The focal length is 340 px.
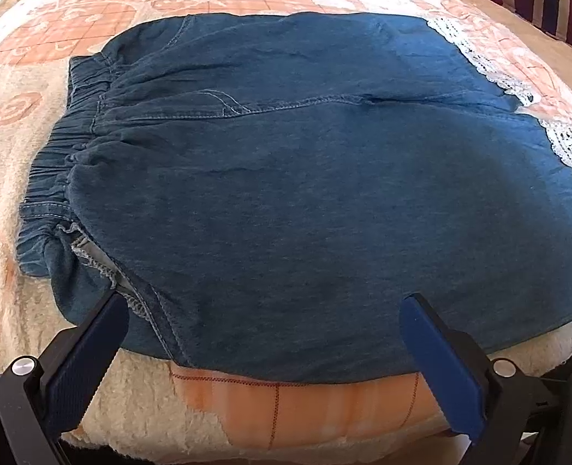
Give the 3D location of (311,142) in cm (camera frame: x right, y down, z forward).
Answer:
(1.7, -5.8, 21.1)

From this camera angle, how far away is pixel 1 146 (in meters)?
0.188

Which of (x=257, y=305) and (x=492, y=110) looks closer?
(x=257, y=305)

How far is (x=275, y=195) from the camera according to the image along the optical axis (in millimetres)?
185

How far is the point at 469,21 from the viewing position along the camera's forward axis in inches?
17.89

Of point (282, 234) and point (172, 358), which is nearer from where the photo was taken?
point (172, 358)

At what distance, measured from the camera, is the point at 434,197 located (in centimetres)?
20.2

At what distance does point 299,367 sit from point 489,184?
7.42 inches

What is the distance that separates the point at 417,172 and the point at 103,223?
19.1cm

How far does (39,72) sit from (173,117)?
20.6cm

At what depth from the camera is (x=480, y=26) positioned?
439mm

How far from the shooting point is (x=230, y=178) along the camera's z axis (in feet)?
0.604

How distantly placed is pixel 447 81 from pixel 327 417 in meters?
0.324

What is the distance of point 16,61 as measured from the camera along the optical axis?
9.96 inches

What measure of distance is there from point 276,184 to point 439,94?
19.3 cm

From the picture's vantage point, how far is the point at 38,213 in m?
0.142

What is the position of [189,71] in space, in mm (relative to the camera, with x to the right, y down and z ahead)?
(-74, -125, 230)

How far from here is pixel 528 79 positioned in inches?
14.28

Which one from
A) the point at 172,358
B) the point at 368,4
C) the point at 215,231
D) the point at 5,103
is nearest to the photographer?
the point at 172,358

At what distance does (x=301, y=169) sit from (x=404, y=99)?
0.428ft

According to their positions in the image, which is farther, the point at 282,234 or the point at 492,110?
the point at 492,110

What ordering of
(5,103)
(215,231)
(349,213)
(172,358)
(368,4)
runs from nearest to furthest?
(172,358) → (215,231) → (349,213) → (5,103) → (368,4)

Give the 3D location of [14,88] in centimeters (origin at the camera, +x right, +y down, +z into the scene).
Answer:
(-27.5, -14.1, 23.1)
